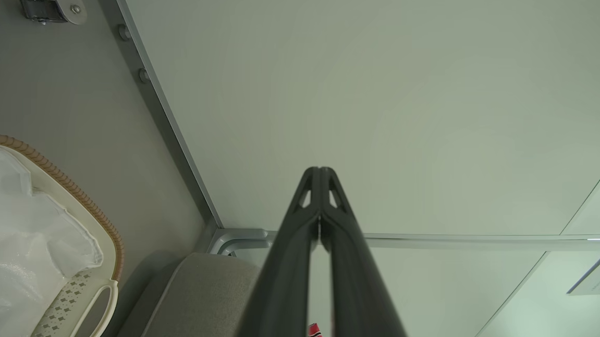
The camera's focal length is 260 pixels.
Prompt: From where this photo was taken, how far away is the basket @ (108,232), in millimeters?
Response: 399 mm

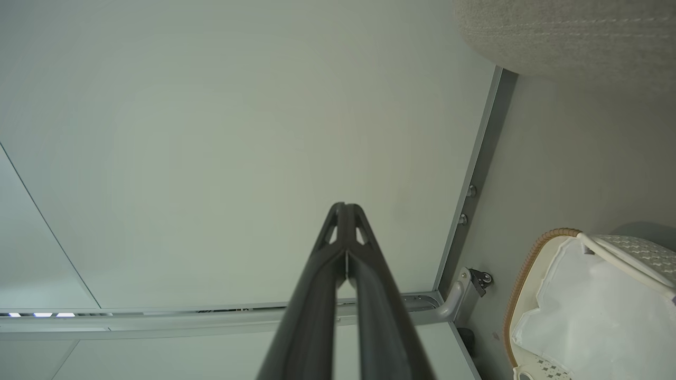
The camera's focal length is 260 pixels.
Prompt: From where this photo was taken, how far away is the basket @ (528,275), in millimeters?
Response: 420 mm

